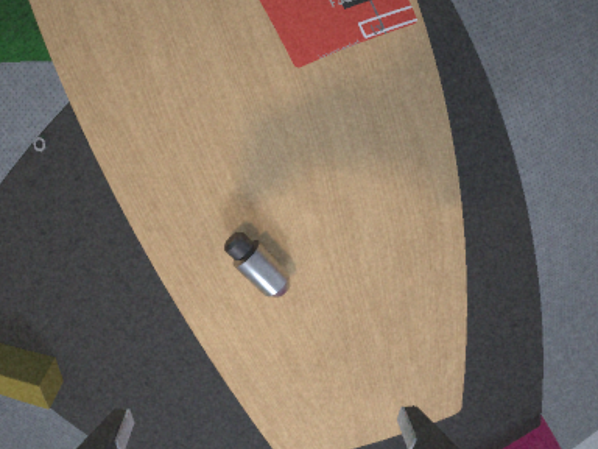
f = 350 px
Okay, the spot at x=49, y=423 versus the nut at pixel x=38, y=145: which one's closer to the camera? The closer one is the nut at pixel x=38, y=145.
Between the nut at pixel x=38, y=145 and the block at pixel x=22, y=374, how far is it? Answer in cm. Just about 21.3 cm.
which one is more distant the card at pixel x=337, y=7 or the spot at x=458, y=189 The spot at x=458, y=189 lies farther out.
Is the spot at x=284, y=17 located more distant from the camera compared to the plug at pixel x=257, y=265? no
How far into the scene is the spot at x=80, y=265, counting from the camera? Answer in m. 0.230 m, roughly.
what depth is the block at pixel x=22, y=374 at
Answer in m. 0.229 m.
